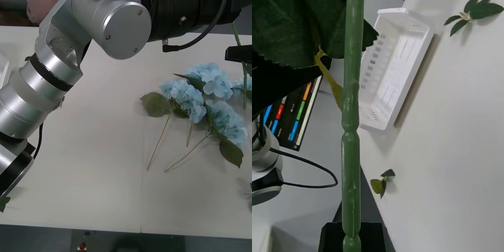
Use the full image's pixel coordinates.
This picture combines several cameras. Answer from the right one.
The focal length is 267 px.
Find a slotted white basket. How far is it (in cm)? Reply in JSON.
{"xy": [393, 77], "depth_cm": 92.2}
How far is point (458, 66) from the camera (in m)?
0.62
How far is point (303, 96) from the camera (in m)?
2.13
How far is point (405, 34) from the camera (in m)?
0.94
